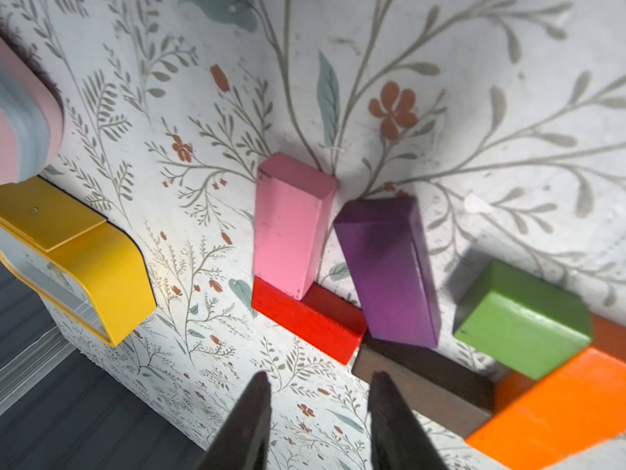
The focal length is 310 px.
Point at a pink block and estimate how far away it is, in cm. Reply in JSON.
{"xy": [294, 189], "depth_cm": 11.2}
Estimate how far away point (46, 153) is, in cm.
18.3
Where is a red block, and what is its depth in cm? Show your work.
Location: (321, 317)
Endpoints: (255, 277), (360, 342)
Apparent span = √((360 - 255)² + (342 - 277)²) = 123 px
Actual span ≈ 6.0 cm
Distance from the camera = focal length × actual span / apparent span = 310 × 6.0 / 123 = 15.1 cm
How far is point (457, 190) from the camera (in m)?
0.102
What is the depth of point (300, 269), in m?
0.136
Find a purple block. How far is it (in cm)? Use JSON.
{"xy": [379, 226], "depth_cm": 10.4}
